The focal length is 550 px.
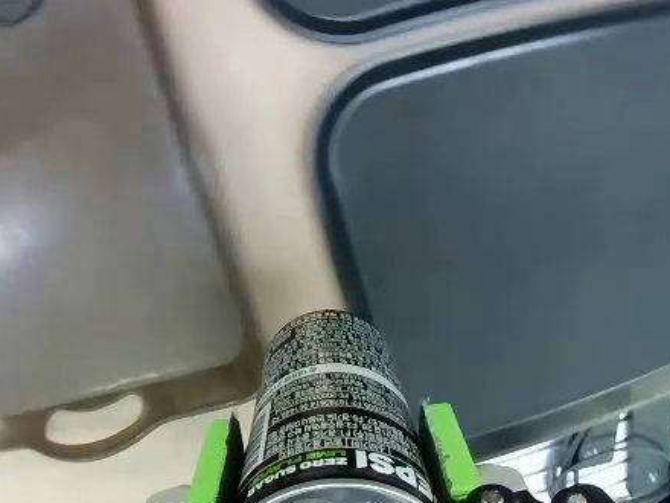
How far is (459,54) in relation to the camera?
0.297 metres

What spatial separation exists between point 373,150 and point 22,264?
239 mm

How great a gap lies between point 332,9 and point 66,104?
0.168 metres

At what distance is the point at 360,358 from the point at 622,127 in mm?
256

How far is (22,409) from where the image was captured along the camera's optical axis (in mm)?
355

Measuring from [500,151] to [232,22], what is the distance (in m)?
0.171

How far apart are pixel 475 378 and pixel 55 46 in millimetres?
341

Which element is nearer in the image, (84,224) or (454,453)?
(454,453)

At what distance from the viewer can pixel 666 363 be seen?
0.347 meters

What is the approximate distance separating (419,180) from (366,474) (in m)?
0.234

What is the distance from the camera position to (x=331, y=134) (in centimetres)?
30.8

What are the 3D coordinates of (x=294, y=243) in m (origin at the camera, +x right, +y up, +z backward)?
(-0.024, 0.005, -0.325)

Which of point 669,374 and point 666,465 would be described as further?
point 666,465

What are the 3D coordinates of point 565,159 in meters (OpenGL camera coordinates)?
(0.140, 0.057, -0.312)

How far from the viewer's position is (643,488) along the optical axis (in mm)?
542

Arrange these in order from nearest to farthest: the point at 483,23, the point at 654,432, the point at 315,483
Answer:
the point at 315,483 < the point at 483,23 < the point at 654,432

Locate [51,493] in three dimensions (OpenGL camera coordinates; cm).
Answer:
(-23.3, -19.6, -37.8)

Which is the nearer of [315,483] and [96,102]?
[315,483]

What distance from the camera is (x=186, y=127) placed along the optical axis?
0.307 m

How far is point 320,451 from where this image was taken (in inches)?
4.22

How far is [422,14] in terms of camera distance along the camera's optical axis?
0.292 m

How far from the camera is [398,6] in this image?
291mm

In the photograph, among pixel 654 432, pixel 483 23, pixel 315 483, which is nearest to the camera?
pixel 315 483
